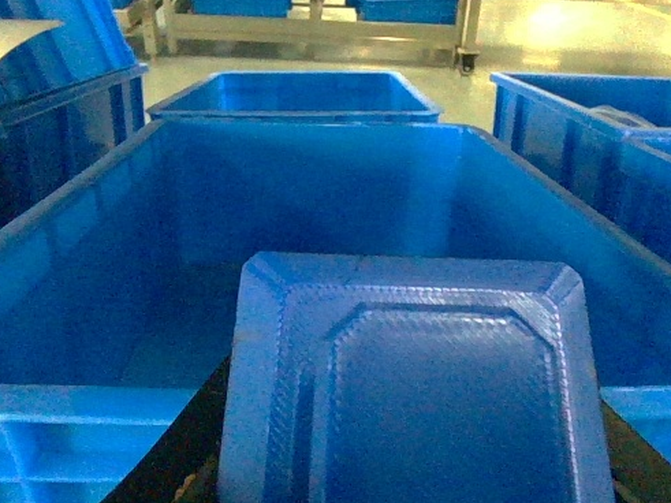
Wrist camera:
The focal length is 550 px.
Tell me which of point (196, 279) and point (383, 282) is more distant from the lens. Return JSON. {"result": "point (196, 279)"}
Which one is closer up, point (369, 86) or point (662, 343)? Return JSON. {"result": "point (662, 343)"}
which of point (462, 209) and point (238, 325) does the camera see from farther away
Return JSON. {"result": "point (462, 209)"}
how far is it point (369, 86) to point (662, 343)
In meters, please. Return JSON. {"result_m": 0.776}
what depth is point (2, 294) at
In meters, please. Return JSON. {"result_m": 0.248}
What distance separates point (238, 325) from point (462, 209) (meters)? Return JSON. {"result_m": 0.491}
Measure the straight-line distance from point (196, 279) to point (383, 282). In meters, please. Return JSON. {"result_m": 0.518}
